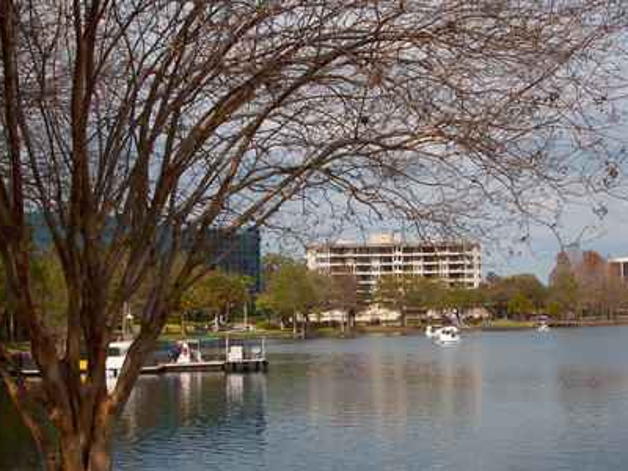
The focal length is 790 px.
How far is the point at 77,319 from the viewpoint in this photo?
7569 mm

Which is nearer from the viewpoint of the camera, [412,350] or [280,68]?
[280,68]

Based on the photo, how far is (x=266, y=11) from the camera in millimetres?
7495

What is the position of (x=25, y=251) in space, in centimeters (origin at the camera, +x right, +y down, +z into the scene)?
(-264, 15, 749)

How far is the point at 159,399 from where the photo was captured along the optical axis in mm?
31724

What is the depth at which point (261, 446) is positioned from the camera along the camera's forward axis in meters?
20.9

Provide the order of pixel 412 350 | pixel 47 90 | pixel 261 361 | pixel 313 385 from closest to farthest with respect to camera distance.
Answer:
pixel 47 90 → pixel 313 385 → pixel 261 361 → pixel 412 350

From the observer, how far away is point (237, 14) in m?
7.74

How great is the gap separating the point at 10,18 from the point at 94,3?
0.69 m

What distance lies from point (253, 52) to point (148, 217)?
6.37 ft

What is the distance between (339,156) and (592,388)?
2640 cm

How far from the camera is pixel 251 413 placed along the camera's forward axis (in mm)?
26962

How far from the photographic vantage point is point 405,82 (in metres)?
7.64

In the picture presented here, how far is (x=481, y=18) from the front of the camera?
23.7 feet

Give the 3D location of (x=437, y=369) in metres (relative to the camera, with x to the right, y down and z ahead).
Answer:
(6.70, 7.31, 42.58)

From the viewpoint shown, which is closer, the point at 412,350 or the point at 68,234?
the point at 68,234

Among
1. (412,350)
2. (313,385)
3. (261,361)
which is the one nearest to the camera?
(313,385)

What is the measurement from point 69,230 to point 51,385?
1430mm

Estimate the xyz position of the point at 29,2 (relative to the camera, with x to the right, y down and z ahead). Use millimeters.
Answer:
(-2875, -2362, 8248)

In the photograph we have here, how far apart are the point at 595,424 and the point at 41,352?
1883cm

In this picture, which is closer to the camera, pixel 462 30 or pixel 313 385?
pixel 462 30

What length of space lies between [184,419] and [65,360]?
1896 cm

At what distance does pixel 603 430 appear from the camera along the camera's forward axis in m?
21.3
